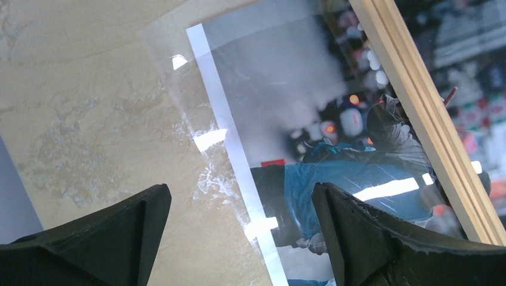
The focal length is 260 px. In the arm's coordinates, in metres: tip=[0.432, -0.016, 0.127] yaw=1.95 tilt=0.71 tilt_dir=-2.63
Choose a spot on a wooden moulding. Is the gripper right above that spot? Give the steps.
Wooden moulding: pixel (380, 18)
Where the gripper would land: (260, 157)
Error right in the image ≈ 0.099 m
Error up in the image ≈ 0.120 m
Image right, in the arm's axes = (cos(yaw), sin(yaw)) = (cos(1.95), sin(1.95)) = (-0.370, 0.929)
Image up, in the arm's axes = (-sin(yaw), cos(yaw)) = (-0.929, -0.370)
Move = error right × image right + error up × image up = 0.099 × (-0.370, 0.929) + 0.120 × (-0.929, -0.370) = (-0.148, 0.048) m
Goal = tip + move = (0.432, -0.016) + (-0.148, 0.048) = (0.284, 0.032) m
Distance to move = √((-0.148)² + 0.048²) = 0.156 m
Lined up (within 0.02 m)? 0.156 ≥ 0.02, so no
